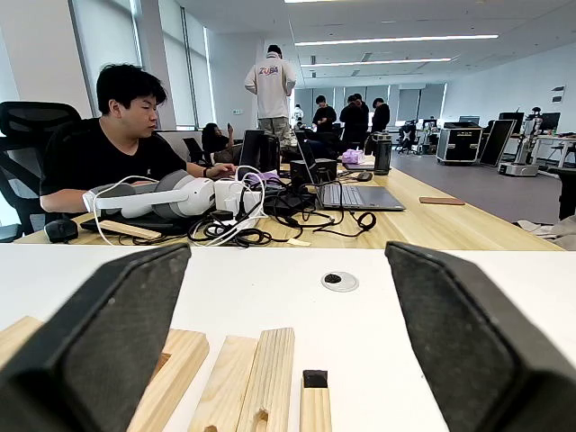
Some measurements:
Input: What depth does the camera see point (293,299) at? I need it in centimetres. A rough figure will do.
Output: Around 39 centimetres.
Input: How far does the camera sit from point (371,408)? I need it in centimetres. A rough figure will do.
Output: Around 24 centimetres.
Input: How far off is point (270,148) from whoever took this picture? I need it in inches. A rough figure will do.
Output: Around 47 inches.
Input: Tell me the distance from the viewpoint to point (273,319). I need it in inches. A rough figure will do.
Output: Around 14 inches.
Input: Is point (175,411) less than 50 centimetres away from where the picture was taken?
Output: Yes.
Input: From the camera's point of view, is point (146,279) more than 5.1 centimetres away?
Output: Yes.
